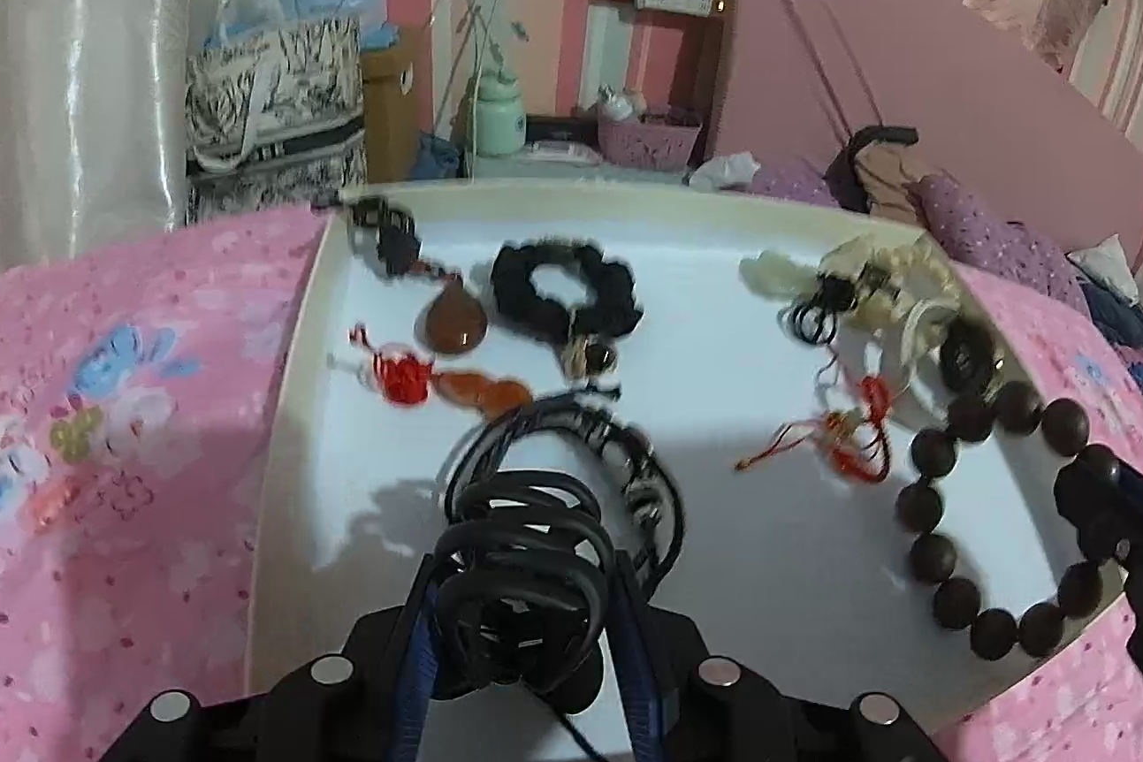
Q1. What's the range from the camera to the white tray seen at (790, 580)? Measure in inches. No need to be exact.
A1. 6 inches.

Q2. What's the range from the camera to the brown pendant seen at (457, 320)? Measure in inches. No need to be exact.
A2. 8 inches.

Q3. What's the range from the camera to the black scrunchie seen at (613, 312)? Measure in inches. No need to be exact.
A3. 8 inches.

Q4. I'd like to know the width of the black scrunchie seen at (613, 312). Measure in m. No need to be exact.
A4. 0.06 metres.

